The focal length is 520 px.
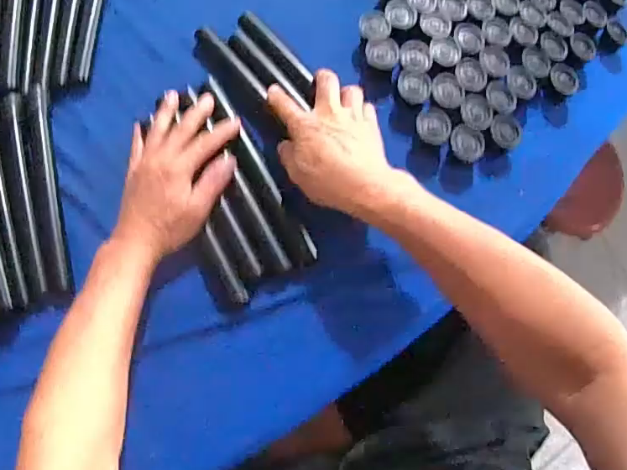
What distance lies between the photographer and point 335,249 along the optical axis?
48.1 cm

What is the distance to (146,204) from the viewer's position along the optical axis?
448 mm

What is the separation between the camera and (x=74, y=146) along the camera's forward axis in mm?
514

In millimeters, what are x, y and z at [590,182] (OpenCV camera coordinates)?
(564, -109, 924)

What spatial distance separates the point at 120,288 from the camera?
402 millimetres

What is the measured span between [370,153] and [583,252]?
38.48 inches

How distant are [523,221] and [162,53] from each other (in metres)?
0.443

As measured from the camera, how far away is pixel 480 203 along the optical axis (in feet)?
1.661

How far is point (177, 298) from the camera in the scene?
47.5 centimetres

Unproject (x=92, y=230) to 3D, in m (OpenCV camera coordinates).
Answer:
(-0.226, -0.006, 0.493)

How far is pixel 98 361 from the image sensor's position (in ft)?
1.130

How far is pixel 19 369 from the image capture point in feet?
1.518

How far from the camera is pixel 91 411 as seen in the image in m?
0.313

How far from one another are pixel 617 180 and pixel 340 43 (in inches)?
28.86

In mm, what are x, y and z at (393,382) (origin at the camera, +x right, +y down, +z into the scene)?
(96, 166, 568)
